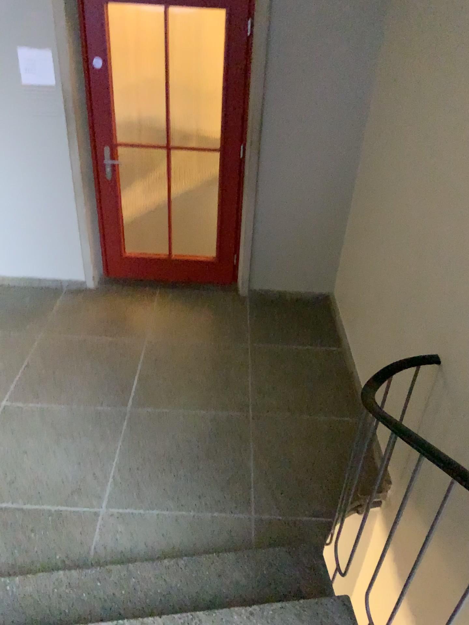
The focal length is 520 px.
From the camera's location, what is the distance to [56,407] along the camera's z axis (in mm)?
3045

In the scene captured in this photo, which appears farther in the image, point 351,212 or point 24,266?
point 24,266

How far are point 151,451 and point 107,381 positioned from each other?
653 mm

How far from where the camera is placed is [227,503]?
8.42 ft

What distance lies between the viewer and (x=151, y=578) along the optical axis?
2.10m

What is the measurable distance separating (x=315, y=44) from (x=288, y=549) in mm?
2844

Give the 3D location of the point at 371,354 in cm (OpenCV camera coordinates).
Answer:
(83, 29, 313)

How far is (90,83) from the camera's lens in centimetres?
348

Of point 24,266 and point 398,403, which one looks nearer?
point 398,403

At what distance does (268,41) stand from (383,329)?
1908mm

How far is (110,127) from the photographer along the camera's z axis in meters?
3.65

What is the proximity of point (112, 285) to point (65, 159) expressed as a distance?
1.07 meters

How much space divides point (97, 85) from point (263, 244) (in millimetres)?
1594

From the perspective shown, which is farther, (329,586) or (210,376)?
(210,376)

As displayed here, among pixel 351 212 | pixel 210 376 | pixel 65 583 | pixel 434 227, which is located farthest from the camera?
pixel 351 212

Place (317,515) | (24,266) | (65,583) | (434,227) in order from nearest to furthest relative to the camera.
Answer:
(65,583)
(434,227)
(317,515)
(24,266)

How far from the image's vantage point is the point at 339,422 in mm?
3070

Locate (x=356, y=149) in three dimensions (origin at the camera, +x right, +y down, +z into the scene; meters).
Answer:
(0.84, -1.07, 3.56)

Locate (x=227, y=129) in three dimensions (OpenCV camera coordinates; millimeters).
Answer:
(-45, -1242, 3662)

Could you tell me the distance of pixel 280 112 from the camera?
3414 mm

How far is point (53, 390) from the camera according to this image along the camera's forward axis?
317 centimetres

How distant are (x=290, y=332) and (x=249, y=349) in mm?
389

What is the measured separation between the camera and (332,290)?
4.17m
